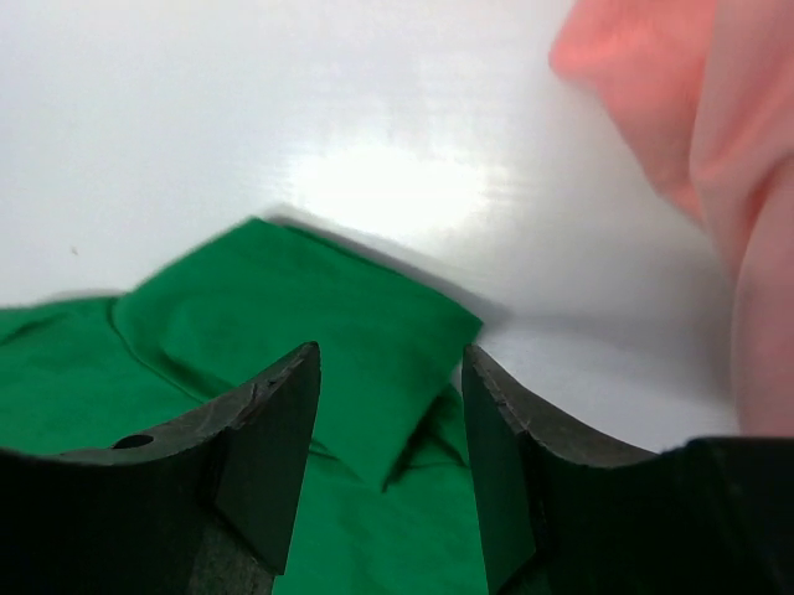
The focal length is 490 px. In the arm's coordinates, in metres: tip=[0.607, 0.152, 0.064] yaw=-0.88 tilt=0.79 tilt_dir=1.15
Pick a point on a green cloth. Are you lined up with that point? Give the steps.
Green cloth: pixel (94, 371)
Going straight down, the gripper lands at: (428, 331)
Offset right in the picture ≈ -0.201 m
Offset up in the picture ≈ -0.045 m
Picture right, in the arm's axes = (cos(yaw), sin(yaw)) = (cos(-0.88), sin(-0.88)) = (0.637, -0.771)
Picture up, in the arm's axes = (-sin(yaw), cos(yaw)) = (0.771, 0.637)
Move = offset right × picture right + offset up × picture up = -0.201 × (0.637, -0.771) + (-0.045) × (0.771, 0.637) = (-0.163, 0.126) m
New position = tip + move = (0.607, 0.152) + (-0.163, 0.126) = (0.444, 0.278) m
Distance to move = √((-0.163)² + 0.126²) = 0.206 m
Lined up (within 0.02 m)? 0.206 ≥ 0.02, so no
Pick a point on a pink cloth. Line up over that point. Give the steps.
Pink cloth: pixel (690, 74)
Going straight down, the gripper lands at: (428, 331)
Offset right in the picture ≈ 0.074 m
Offset up in the picture ≈ 0.076 m
Picture right, in the arm's axes = (cos(yaw), sin(yaw)) = (cos(-0.88), sin(-0.88)) = (0.637, -0.771)
Picture up, in the arm's axes = (-sin(yaw), cos(yaw)) = (0.771, 0.637)
Move = offset right × picture right + offset up × picture up = 0.074 × (0.637, -0.771) + 0.076 × (0.771, 0.637) = (0.106, -0.009) m
New position = tip + move = (0.607, 0.152) + (0.106, -0.009) = (0.713, 0.143) m
Distance to move = √(0.106² + (-0.009)²) = 0.106 m
Lined up before moving (within 0.02 m)? 0.106 ≥ 0.02, so no
